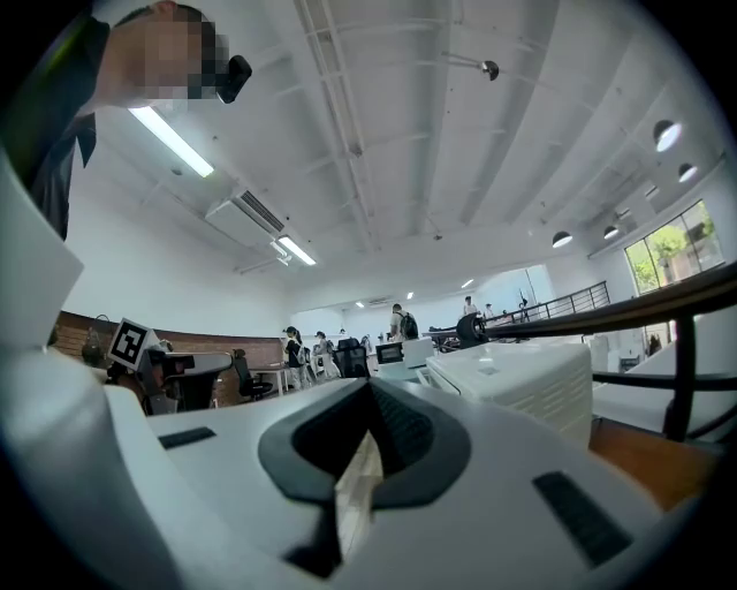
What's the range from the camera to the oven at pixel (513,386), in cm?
That's 17.9 centimeters.
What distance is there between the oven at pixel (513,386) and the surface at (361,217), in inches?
Roughly 130.7 inches.
